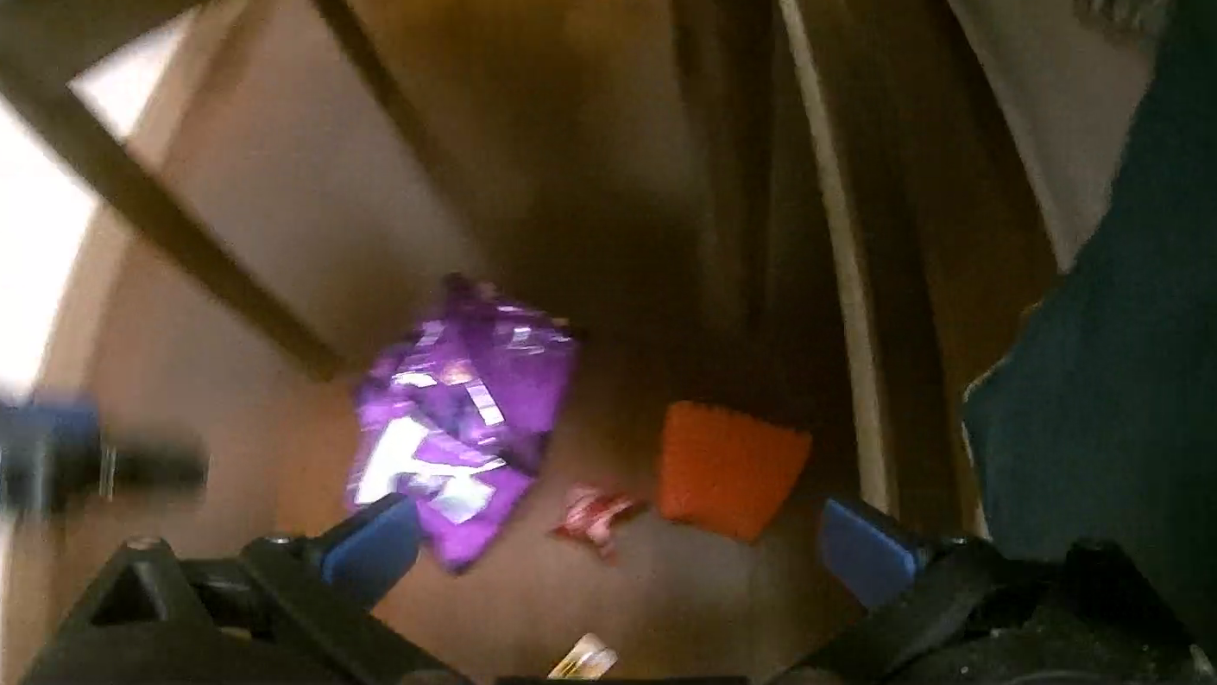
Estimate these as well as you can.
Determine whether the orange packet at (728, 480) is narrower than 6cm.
nope
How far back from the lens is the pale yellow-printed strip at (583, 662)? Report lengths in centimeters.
Somewhere near 42.8cm.
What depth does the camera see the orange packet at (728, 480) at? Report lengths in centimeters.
Estimated at 44.8cm.
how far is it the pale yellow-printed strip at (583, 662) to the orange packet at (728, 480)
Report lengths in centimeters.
Around 17.0cm, point to point.
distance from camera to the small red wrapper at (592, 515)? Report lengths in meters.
Looks like 0.460m.
